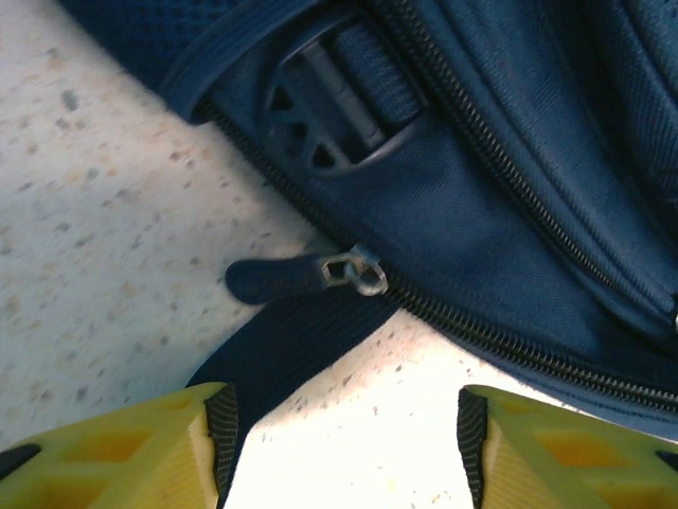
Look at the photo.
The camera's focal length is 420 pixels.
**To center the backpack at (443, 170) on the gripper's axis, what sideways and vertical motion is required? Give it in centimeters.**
Right 2.4 cm and up 4.6 cm

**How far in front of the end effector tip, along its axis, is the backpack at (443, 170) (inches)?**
1.3 in

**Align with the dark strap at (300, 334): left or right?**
Left

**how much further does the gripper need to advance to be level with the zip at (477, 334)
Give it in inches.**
0.9 in

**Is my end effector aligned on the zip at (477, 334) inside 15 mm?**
No

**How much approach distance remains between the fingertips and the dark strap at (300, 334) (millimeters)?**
25 mm

